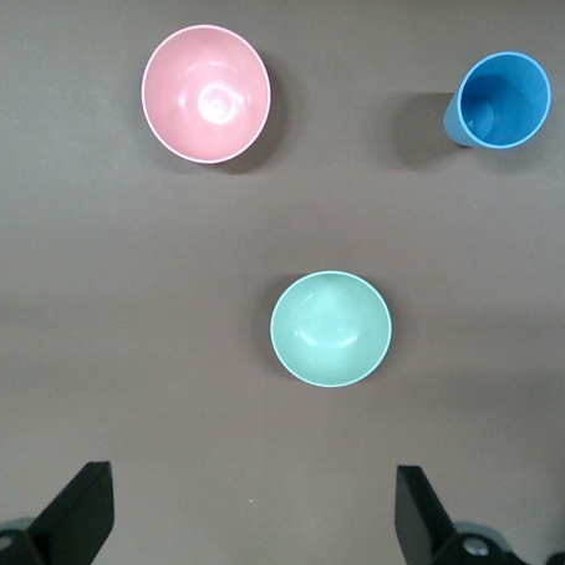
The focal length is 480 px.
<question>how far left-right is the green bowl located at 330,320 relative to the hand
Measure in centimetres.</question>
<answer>right by 6.3 cm</answer>
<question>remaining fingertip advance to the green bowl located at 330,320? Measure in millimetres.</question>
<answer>423 mm</answer>
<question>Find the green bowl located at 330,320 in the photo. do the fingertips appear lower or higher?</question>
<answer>lower</answer>
